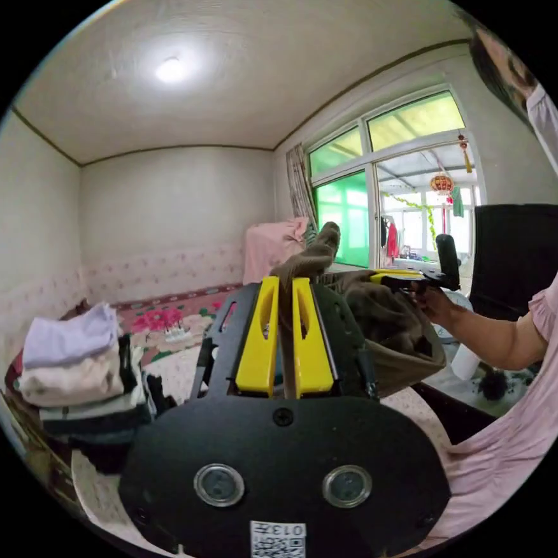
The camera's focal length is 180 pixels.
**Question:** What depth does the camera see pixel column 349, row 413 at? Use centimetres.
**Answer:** 4.6cm

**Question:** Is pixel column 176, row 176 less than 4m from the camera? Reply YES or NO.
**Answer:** YES

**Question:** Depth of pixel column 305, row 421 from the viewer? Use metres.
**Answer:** 0.045m

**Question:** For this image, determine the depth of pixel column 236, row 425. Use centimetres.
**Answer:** 4.4cm

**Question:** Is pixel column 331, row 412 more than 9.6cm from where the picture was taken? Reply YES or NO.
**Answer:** NO

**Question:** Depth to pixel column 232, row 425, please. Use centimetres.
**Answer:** 4.4cm

